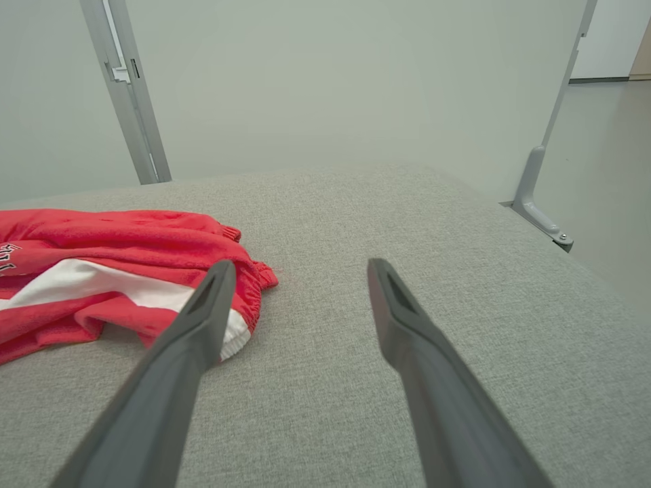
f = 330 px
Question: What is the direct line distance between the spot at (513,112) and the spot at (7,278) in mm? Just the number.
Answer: 1026

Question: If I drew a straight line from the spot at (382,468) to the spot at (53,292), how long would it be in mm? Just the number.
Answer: 228

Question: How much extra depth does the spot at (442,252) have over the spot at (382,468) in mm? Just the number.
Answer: 146

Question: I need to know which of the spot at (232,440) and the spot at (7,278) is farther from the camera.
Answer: spot at (7,278)

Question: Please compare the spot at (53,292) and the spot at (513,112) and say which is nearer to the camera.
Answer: spot at (53,292)

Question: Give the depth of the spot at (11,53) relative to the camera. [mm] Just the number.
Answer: 495

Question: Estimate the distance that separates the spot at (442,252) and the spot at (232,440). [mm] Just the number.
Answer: 235

